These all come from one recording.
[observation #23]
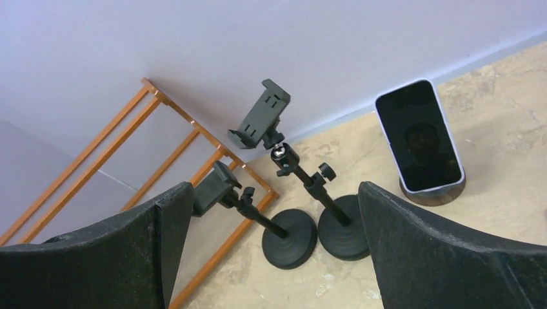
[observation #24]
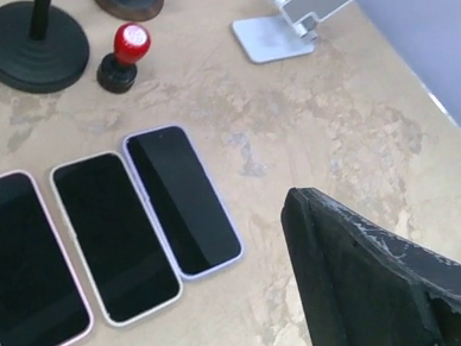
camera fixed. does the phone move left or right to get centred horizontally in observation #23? left
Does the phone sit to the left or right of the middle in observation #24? left
